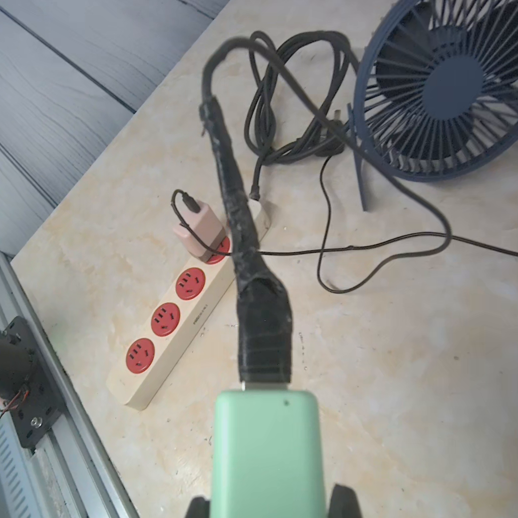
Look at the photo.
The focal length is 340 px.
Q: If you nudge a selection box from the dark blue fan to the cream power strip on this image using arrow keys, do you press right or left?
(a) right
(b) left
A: (b) left
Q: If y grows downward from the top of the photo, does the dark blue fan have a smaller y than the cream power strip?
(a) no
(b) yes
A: (b) yes
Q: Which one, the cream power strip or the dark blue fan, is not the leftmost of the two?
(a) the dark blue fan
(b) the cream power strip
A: (a) the dark blue fan
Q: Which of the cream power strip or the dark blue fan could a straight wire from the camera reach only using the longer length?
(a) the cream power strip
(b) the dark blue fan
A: (a) the cream power strip
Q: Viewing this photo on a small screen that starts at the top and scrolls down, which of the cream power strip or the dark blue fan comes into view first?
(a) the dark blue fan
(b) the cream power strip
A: (a) the dark blue fan
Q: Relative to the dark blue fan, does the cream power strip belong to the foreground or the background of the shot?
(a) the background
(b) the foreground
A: (a) the background
